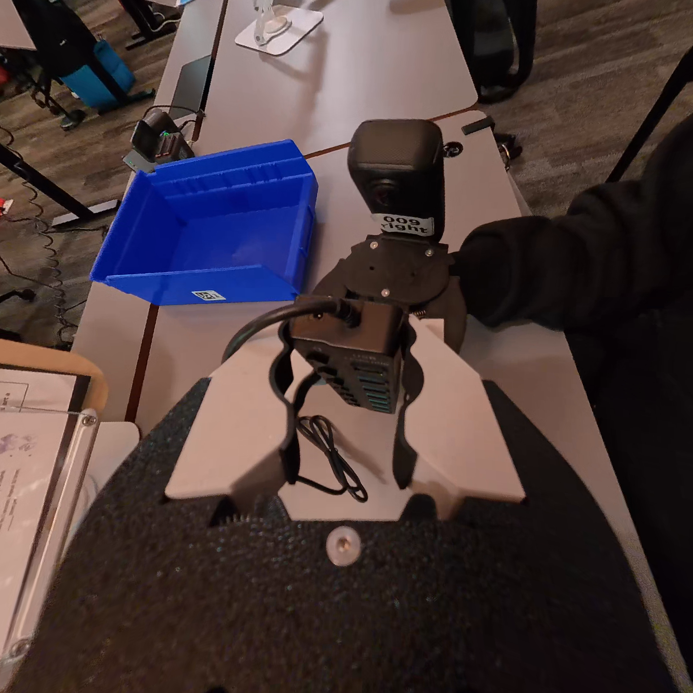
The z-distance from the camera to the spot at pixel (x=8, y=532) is 266 mm.
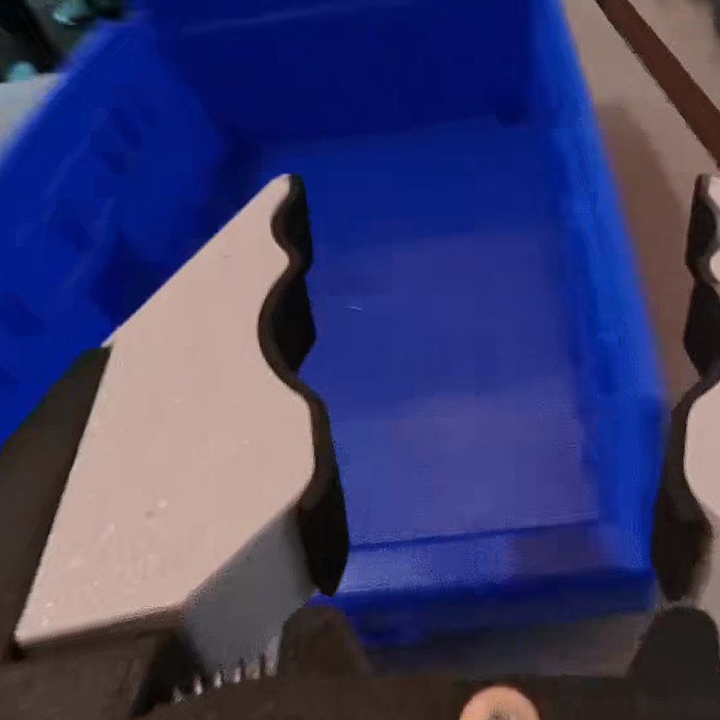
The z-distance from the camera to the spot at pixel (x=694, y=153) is 328 mm.
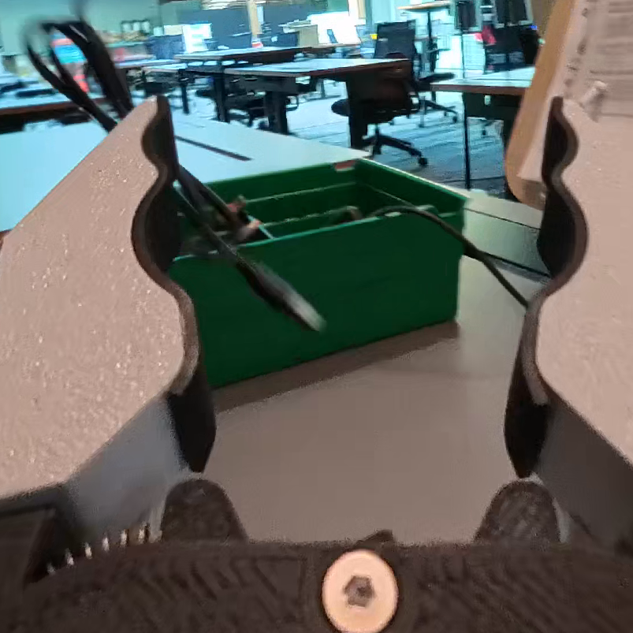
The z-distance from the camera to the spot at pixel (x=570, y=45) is 473 mm.
